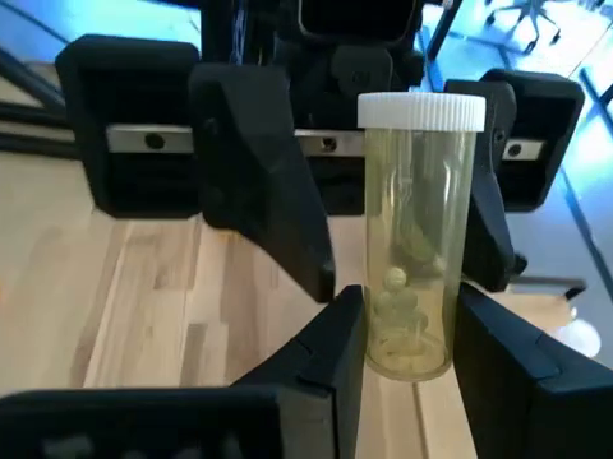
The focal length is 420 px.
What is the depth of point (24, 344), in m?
0.41
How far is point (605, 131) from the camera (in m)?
2.84
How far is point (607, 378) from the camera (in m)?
0.06
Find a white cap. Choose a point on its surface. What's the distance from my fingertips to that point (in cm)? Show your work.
Where the fingertips would meet: at (409, 300), depth ≈ 10.9 cm
White cap: at (442, 112), depth ≈ 8.2 cm
Forward = object depth − fingertip depth = 8.2 − 10.9 = -2.7 cm
Right of the fingertips ≈ 0.4 cm
Down from the fingertips ≈ -4.2 cm
Distance = √(forward² + right² + down²) = √((-2.7)² + 0.4² + (-4.2)²) = 5.0 cm
